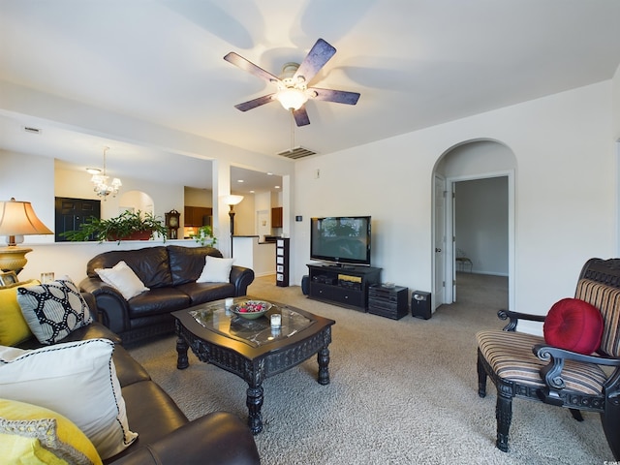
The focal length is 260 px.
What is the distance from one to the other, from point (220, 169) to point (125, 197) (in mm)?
4880

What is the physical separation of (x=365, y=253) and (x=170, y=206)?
5962mm

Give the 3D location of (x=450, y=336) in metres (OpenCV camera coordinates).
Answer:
(1.57, 1.16, 2.92)

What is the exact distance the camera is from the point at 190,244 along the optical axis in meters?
4.13

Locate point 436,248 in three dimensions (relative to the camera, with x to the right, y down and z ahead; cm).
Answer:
(190, 24, 393)

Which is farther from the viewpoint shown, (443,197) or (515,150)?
(443,197)

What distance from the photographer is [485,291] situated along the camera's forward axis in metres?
5.05

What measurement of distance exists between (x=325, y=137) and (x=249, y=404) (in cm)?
353

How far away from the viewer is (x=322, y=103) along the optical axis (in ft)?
9.67

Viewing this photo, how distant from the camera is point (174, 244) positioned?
13.1 feet

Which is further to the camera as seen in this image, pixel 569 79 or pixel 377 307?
pixel 377 307

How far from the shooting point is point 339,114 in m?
3.23

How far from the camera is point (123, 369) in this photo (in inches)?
55.4

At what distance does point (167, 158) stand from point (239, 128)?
2.12 meters

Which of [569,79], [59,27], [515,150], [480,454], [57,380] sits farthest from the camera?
[515,150]

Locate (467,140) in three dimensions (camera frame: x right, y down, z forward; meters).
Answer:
(2.04, -1.18, 3.39)

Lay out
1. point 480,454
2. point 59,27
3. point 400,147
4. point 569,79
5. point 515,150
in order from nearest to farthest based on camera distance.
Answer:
point 480,454, point 59,27, point 569,79, point 515,150, point 400,147

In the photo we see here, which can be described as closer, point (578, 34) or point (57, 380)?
point (57, 380)

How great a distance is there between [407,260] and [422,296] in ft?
2.03

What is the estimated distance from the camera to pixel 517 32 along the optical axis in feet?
6.30

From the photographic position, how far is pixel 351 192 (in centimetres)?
456

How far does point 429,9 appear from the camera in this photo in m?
1.71

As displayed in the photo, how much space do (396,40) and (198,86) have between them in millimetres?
1869
